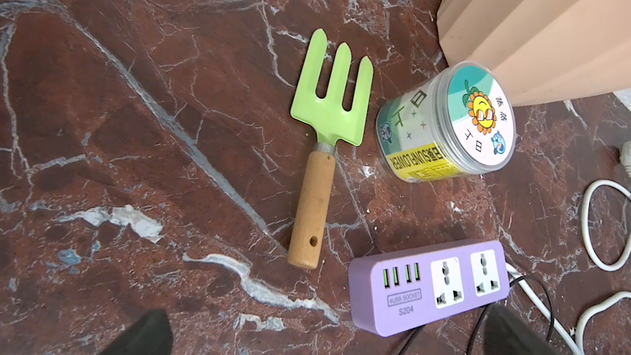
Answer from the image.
Q1. To push the purple power strip aside, should the gripper travel along the right or left part of the frame?
A1. Right.

Q2. Taking rightward in the camera view as positive, is the sideways position of the purple power strip minus that of the gripper negative or positive?
A2. Positive.

